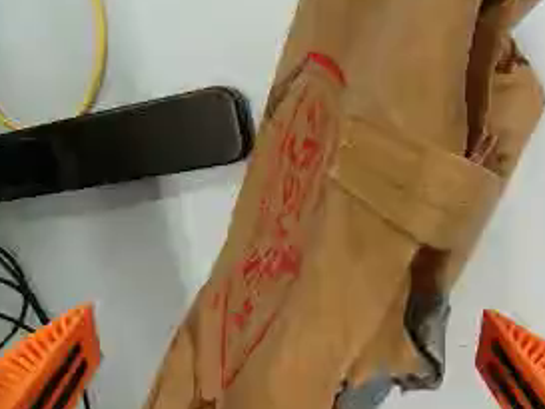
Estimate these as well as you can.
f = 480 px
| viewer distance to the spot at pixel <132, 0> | 18 in |
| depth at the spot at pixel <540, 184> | 14 in |
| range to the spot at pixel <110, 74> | 19 in |
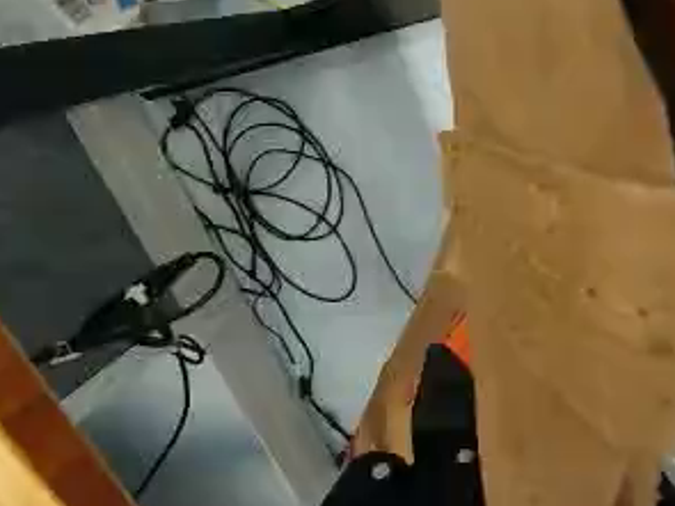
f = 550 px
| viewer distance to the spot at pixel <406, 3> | 29 in |
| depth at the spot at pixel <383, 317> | 43 in |
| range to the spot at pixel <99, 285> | 40 in |
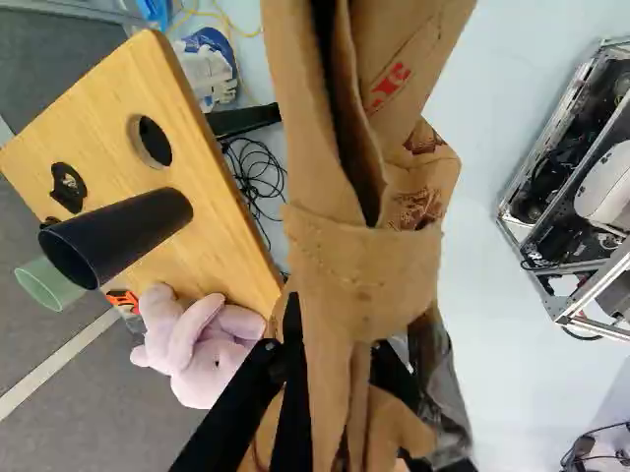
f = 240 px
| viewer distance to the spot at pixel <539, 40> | 25 in |
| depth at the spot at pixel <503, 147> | 31 in |
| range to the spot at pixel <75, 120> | 14 in |
